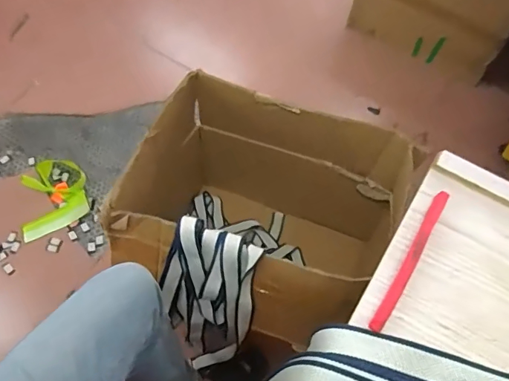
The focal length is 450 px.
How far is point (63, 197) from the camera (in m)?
1.337
